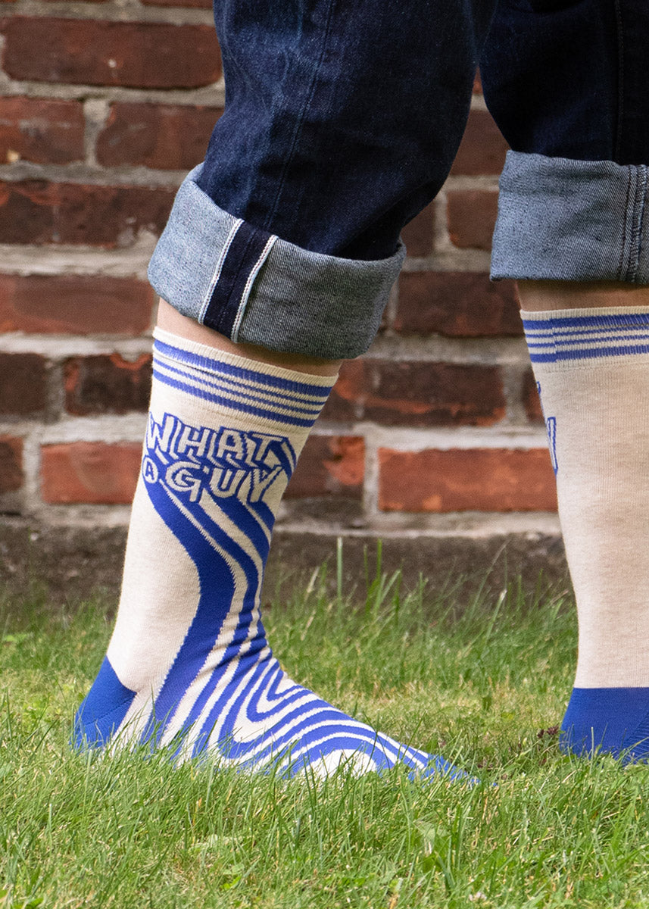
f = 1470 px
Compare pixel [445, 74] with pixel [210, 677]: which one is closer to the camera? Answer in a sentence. Between pixel [445, 74] and pixel [210, 677], the lens is nearest to pixel [445, 74].
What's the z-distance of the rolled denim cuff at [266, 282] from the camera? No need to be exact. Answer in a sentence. The rolled denim cuff at [266, 282] has a depth from the camera of 96 centimetres.
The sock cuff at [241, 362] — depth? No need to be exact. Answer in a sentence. From where the picture was taken, the sock cuff at [241, 362] is about 100 centimetres away.
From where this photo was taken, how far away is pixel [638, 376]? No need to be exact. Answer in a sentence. From the viewpoint of this photo, pixel [638, 376] is 108 centimetres away.
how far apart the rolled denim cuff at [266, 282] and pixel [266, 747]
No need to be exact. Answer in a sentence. Measured in 3D, the distance from the rolled denim cuff at [266, 282] to pixel [266, 747] is 33 centimetres.
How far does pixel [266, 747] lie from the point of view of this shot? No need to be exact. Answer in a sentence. From the lens, pixel [266, 747] is about 105 centimetres away.
